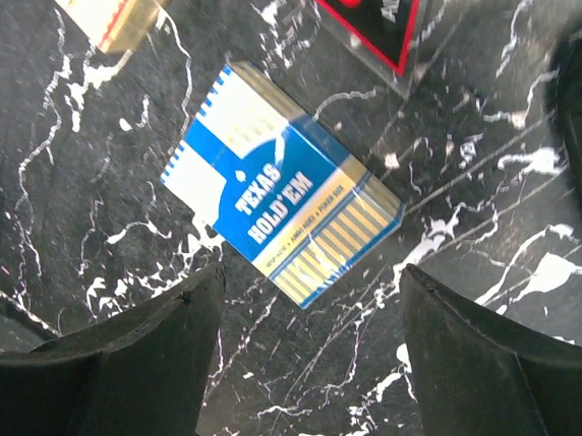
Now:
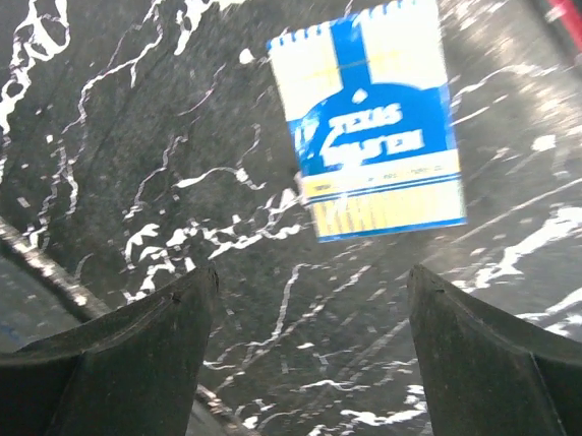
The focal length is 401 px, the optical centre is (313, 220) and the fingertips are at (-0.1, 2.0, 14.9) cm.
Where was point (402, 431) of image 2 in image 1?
out of view
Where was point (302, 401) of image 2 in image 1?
[262, 428]
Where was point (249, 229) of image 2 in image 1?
[172, 273]
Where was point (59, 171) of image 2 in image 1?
[22, 241]
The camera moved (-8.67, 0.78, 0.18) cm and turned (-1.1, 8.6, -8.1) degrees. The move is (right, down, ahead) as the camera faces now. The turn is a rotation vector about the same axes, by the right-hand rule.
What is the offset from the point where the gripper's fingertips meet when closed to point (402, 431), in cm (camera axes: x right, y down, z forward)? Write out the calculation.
In image 1: out of view, so can't triangulate
Estimated depth: about 24.8 cm
Right of the camera: about 5.5 cm
Down from the camera: about 13.2 cm
Offset = (right, down, depth) - fingertips = (5.5, 13.2, 24.8) - (-0.1, 2.0, 14.9) = (5.6, 11.2, 9.9) cm
Between the fingers? no
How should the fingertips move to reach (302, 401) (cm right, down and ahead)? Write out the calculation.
In image 1: (262, 428)
Lens distortion: small
Corrected for the turn = (262, 428) rotated by (1.1, -8.6, 8.1) degrees = (171, 412)
Disparity in x = 171 - 302 = -131 px
Pixels from centre = 171 - 313 = -142 px
Depth = (focal length * move right - pixels from centre * move ahead) / disparity = (401 * (-8.67) - (-142) * 0.18) / (-131) = (-3476.67 - (-25.56)) / (-131) = -3451.11 / (-131) = 26.3 cm
Right of the camera = (x - centre x) * depth / focal length = (302 - 313) * 26.3 / 401 = -0.7 cm
Down from the camera = (y - centre y) * depth / focal length = (401 - 220) * 26.3 / 401 = 11.9 cm
Offset = (right, down, depth) - fingertips = (-0.7, 11.9, 26.3) - (-0.1, 2.0, 14.9) = (-0.6, 9.9, 11.4) cm
Between the fingers? no
